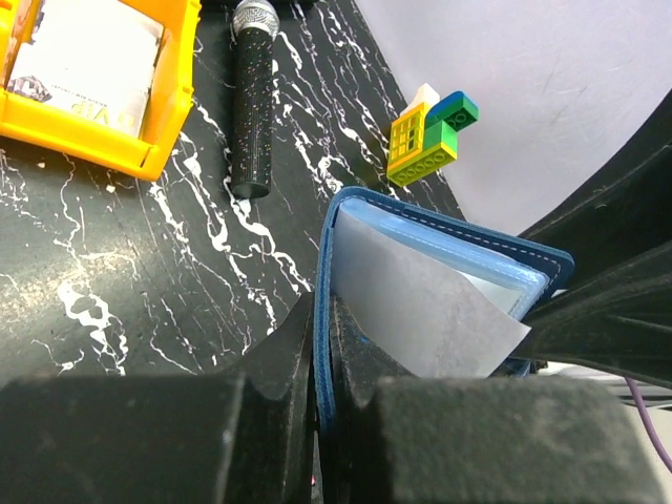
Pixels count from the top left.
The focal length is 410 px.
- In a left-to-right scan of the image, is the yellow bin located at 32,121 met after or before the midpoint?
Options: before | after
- before
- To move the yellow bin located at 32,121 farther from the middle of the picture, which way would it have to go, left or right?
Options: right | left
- left
